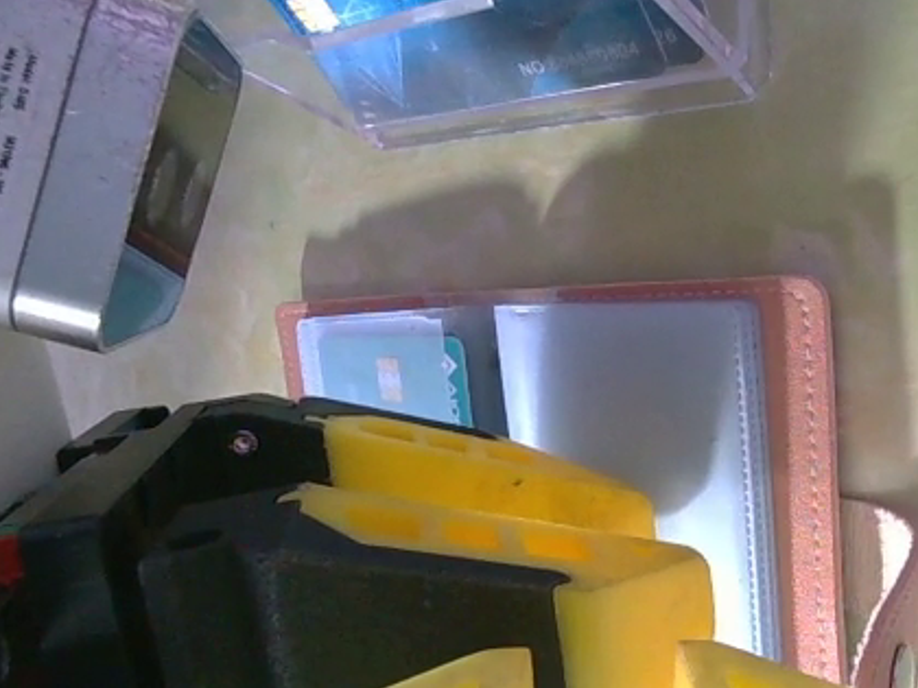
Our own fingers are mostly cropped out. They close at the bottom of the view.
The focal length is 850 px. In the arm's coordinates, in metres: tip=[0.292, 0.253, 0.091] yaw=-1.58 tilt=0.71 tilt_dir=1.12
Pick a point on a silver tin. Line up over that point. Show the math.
Silver tin: pixel (46, 134)
Spot straight below the gripper: (662, 644)
Error right in the picture: about -0.061 m
Error up in the picture: about 0.061 m
Picture right, in the arm's axes = (cos(yaw), sin(yaw)) = (cos(-1.58), sin(-1.58)) = (-0.009, -1.000)
Picture up, in the arm's axes = (-sin(yaw), cos(yaw)) = (1.000, -0.009)
Move = error right * picture right + error up * picture up = -0.061 * (-0.009, -1.000) + 0.061 * (1.000, -0.009) = (0.062, 0.060) m
New position = tip + move = (0.292, 0.253) + (0.062, 0.060) = (0.354, 0.313) m
Length of the move = sqrt(0.062^2 + 0.060^2) = 0.086 m
Lined up already (within 0.02 m)? 0.086 >= 0.02, so no
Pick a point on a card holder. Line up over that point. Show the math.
Card holder: pixel (790, 461)
Spot straight below the gripper: (662, 644)
Error right in the picture: about -0.011 m (as if seen from straight overhead; perspective puts the point's pixel right of the landing spot)
Error up in the picture: about 0.007 m
Picture right, in the arm's axes = (cos(yaw), sin(yaw)) = (cos(-1.58), sin(-1.58)) = (-0.009, -1.000)
Picture up, in the arm's axes = (-sin(yaw), cos(yaw)) = (1.000, -0.009)
Move = error right * picture right + error up * picture up = -0.011 * (-0.009, -1.000) + 0.007 * (1.000, -0.009) = (0.007, 0.011) m
New position = tip + move = (0.292, 0.253) + (0.007, 0.011) = (0.299, 0.264) m
Length of the move = sqrt(0.007^2 + 0.011^2) = 0.013 m
Lined up already (within 0.02 m)? 0.013 < 0.02, so yes
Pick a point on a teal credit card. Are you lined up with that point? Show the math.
Teal credit card: pixel (403, 376)
Spot straight below the gripper: (662, 644)
Error right in the picture: about -0.106 m
Error up in the picture: about 0.015 m
Picture right, in the arm's axes = (cos(yaw), sin(yaw)) = (cos(-1.58), sin(-1.58)) = (-0.009, -1.000)
Picture up, in the arm's axes = (-sin(yaw), cos(yaw)) = (1.000, -0.009)
Move = error right * picture right + error up * picture up = -0.106 * (-0.009, -1.000) + 0.015 * (1.000, -0.009) = (0.016, 0.106) m
New position = tip + move = (0.292, 0.253) + (0.016, 0.106) = (0.308, 0.359) m
Length of the move = sqrt(0.016^2 + 0.106^2) = 0.107 m
Lined up (within 0.02 m)? 0.107 >= 0.02, so no
